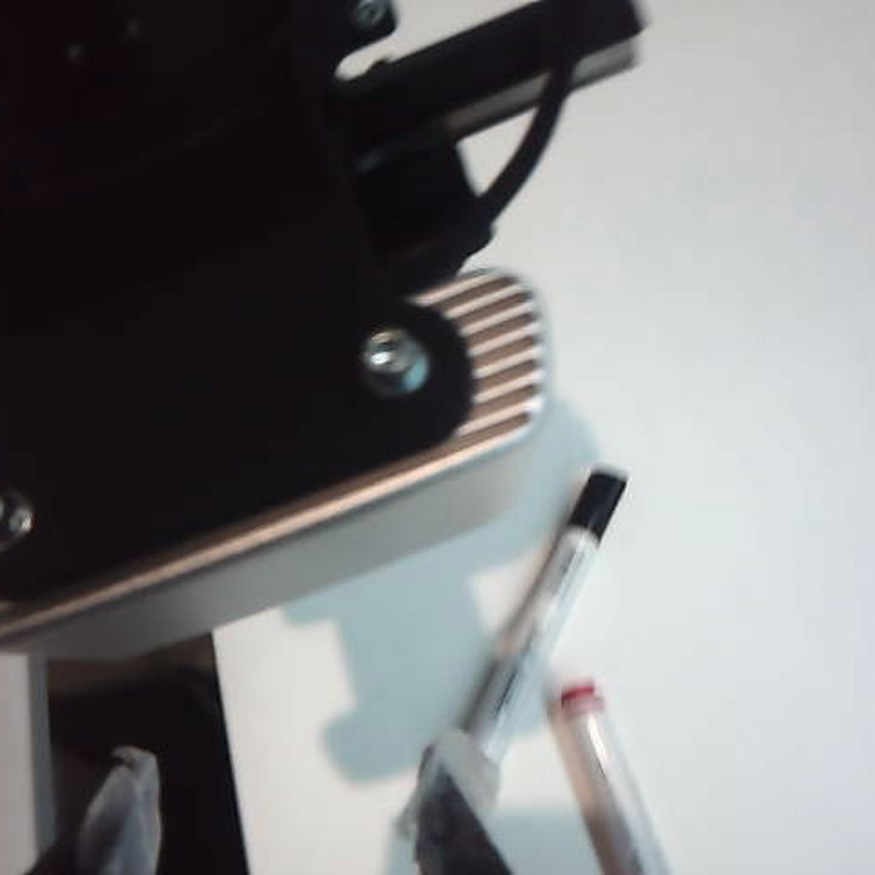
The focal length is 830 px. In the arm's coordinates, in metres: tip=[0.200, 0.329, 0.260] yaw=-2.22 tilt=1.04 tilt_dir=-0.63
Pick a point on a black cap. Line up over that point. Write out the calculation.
Black cap: pixel (602, 493)
Where the gripper would land: (367, 840)
Error right in the picture ≈ 0.094 m
Error up in the picture ≈ 0.128 m
Picture right, in the arm's axes = (cos(yaw), sin(yaw)) = (cos(-2.22), sin(-2.22)) = (-0.605, -0.797)
Picture up, in the arm's axes = (-sin(yaw), cos(yaw)) = (0.797, -0.605)
Move = error right · picture right + error up · picture up = 0.094 · (-0.605, -0.797) + 0.128 · (0.797, -0.605) = (0.045, -0.152) m
Goal = tip + move = (0.200, 0.329) + (0.045, -0.152) = (0.245, 0.177) m
Length of the move = √(0.045² + (-0.152)²) = 0.159 m
Lined up before the move (within 0.02 m)? 0.159 ≥ 0.02, so no
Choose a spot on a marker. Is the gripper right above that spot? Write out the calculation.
Marker: pixel (615, 812)
Where the gripper would land: (367, 840)
Error right in the picture ≈ 0.086 m
Error up in the picture ≈ 0.010 m
Picture right, in the arm's axes = (cos(yaw), sin(yaw)) = (cos(-2.22), sin(-2.22)) = (-0.605, -0.797)
Picture up, in the arm's axes = (-sin(yaw), cos(yaw)) = (0.797, -0.605)
Move = error right · picture right + error up · picture up = 0.086 · (-0.605, -0.797) + 0.010 · (0.797, -0.605) = (-0.044, -0.075) m
Goal = tip + move = (0.200, 0.329) + (-0.044, -0.075) = (0.156, 0.254) m
Length of the move = √((-0.044)² + (-0.075)²) = 0.087 m
Lined up (within 0.02 m)? 0.087 ≥ 0.02, so no
